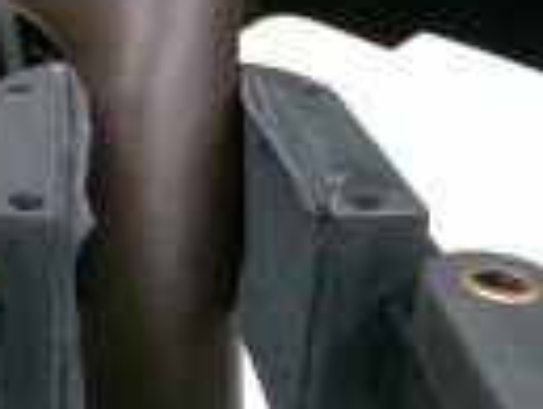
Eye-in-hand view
Need depth of the brown comb @ (157, 61) from the camera. In cm, please. -> Roughly 9.7 cm
Estimate, in the real 3D scene, the distance from point (103, 132) to the brown comb @ (157, 61). In cm, please. -> Roughly 1.0 cm
Compute the depth of point (469, 284) in camera coordinates. In cm, please. -> Roughly 7.8 cm
What's the camera's distance to point (157, 390) (cm)? -> Roughly 9.9 cm
In this image, which is closer: point (6, 322) or point (199, 314)? -> Point (6, 322)
How much distance separates the camera from point (191, 385) (cm)? -> Roughly 10.0 cm
Along the viewing direction, how far away is point (166, 145) (cm)? -> Roughly 9.8 cm
What depth would a depth sensor at the camera report for point (103, 132) (cm)? -> Roughly 9.7 cm
